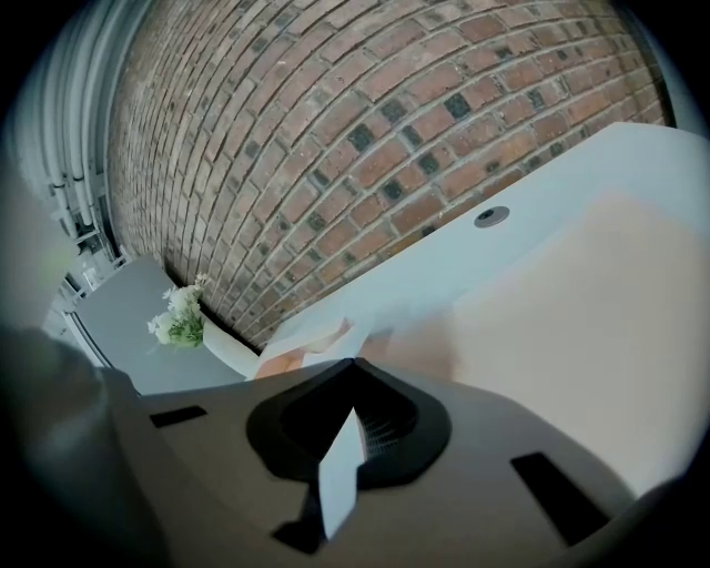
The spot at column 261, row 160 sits 31.0 cm from the camera.
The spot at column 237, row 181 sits 34.7 cm from the camera.
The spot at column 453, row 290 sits 18.3 cm from the camera.
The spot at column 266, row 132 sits 27.2 cm from the camera.
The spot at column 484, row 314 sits 13.1 cm from the camera.
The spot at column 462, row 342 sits 12.9 cm from the camera.
